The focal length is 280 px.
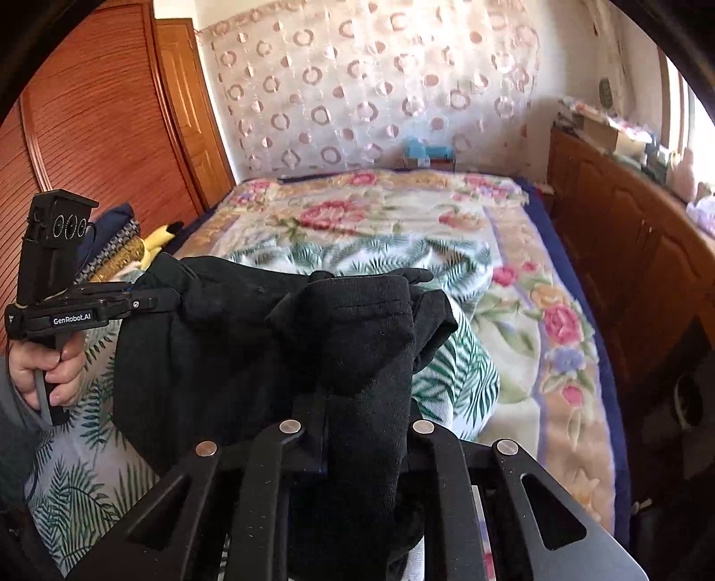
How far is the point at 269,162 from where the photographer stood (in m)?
1.89

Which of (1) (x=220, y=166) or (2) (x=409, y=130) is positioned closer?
(2) (x=409, y=130)

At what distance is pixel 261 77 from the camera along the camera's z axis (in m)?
1.38

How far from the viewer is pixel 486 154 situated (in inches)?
57.89

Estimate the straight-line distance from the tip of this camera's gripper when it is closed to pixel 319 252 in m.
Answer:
0.74

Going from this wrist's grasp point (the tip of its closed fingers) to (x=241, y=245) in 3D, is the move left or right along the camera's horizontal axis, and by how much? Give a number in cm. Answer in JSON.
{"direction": "left", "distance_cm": 42.8}

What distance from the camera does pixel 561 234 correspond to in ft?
4.40

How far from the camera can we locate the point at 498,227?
0.84m

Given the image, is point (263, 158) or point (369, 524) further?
point (263, 158)

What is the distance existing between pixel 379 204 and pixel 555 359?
0.84 metres

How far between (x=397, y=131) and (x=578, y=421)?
1819 millimetres

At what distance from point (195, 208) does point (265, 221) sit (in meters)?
0.48

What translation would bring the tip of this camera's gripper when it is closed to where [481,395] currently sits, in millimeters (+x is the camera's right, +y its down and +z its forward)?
(134, 60, 135)

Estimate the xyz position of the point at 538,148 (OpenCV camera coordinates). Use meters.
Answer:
(1.194, -1.020, 1.307)

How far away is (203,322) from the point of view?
16.7 centimetres

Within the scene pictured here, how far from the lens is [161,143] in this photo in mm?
882

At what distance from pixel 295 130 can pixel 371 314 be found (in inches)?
80.74

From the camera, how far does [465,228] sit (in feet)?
2.81

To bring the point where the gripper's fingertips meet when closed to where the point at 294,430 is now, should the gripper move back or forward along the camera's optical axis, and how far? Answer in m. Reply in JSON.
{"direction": "back", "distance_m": 0.052}

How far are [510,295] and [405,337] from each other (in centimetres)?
61.1

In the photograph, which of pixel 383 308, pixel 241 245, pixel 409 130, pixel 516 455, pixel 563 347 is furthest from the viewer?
pixel 409 130

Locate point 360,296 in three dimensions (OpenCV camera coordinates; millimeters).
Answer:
(2, -3, 106)

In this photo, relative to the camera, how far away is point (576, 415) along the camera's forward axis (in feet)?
1.12

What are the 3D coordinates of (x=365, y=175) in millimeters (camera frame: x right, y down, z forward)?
(50, -633, 1262)

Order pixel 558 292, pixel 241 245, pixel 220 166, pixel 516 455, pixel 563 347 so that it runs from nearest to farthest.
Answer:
pixel 516 455, pixel 563 347, pixel 558 292, pixel 241 245, pixel 220 166

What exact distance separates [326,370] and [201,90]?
237.7 centimetres

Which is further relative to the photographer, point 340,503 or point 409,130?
point 409,130
